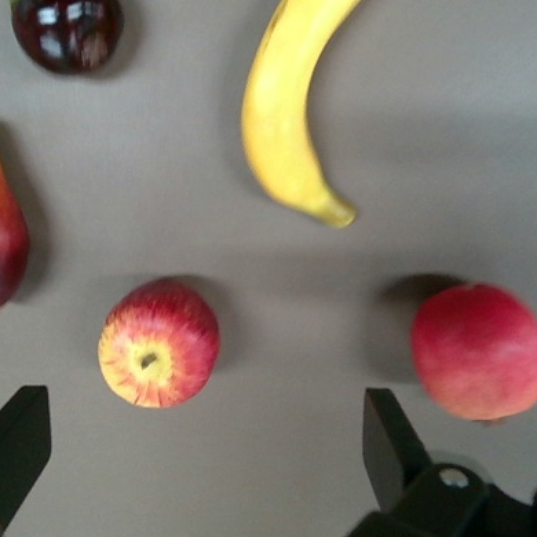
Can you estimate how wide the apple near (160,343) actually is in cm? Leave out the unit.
7.3

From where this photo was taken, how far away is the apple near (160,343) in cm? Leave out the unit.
30.0

